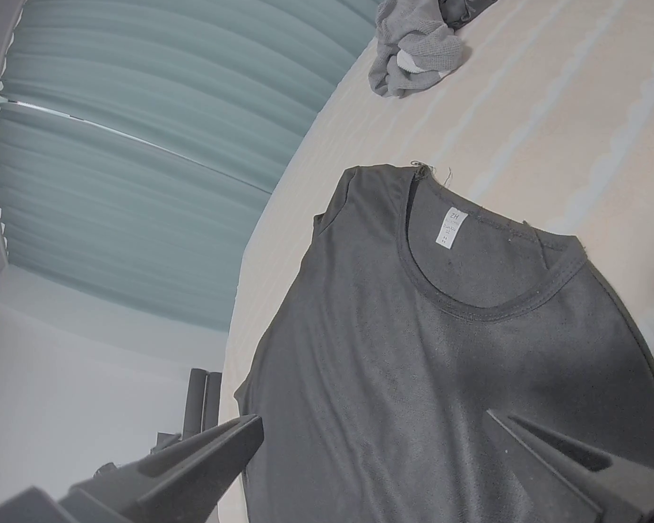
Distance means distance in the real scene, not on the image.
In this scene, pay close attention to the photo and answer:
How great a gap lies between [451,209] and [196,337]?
269.5 cm

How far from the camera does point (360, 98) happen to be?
21.96 inches

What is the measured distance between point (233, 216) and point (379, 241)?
1.675m

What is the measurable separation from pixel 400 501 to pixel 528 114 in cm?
31.4

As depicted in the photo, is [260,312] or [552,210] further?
[260,312]

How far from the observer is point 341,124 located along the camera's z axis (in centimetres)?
60.5

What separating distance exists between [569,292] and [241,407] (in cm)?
59.6

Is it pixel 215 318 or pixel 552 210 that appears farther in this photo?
pixel 215 318

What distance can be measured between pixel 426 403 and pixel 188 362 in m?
2.555

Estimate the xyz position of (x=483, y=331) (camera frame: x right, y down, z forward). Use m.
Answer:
(0.094, 0.041, 0.125)

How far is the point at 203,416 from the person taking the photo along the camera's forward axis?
1778 millimetres

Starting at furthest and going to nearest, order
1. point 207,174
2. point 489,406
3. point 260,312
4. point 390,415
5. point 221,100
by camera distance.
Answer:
point 207,174, point 221,100, point 260,312, point 390,415, point 489,406

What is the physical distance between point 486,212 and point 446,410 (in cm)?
14.0

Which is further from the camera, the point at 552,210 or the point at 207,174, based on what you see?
the point at 207,174

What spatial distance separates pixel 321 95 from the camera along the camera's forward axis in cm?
130.8

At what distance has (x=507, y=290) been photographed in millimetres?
120

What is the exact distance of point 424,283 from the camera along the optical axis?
18.2cm

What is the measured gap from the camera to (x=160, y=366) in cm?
197.6

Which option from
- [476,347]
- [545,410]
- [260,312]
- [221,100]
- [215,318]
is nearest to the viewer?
[545,410]

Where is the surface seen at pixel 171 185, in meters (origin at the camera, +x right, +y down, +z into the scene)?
(-1.047, -0.526, 1.518)

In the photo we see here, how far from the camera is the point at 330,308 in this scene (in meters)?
0.298

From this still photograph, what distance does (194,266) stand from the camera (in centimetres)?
195.1

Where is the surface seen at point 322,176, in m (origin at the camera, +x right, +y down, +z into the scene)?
(-0.013, -0.194, 0.555)
